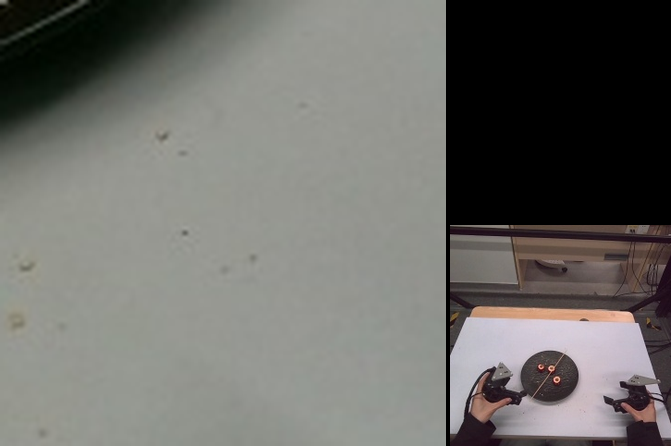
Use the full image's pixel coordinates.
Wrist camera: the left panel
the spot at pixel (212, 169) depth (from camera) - 0.175m
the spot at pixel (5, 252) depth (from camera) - 0.175m
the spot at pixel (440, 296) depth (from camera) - 0.141m
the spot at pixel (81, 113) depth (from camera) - 0.199m
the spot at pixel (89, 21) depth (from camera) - 0.222m
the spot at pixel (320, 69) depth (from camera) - 0.187m
